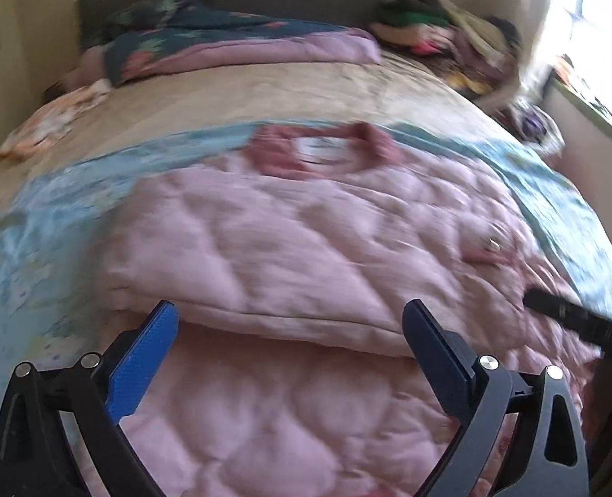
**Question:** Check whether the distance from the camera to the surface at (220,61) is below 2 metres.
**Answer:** Yes

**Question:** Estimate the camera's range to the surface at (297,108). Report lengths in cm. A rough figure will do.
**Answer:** I'd say 59 centimetres.

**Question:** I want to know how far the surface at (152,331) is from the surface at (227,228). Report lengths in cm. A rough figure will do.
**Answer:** Just about 16 centimetres.

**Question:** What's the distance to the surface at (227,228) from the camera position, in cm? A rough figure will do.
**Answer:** Its depth is about 23 centimetres.

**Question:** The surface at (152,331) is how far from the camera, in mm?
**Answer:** About 83 millimetres.

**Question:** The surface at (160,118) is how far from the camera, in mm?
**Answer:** That's 553 millimetres.

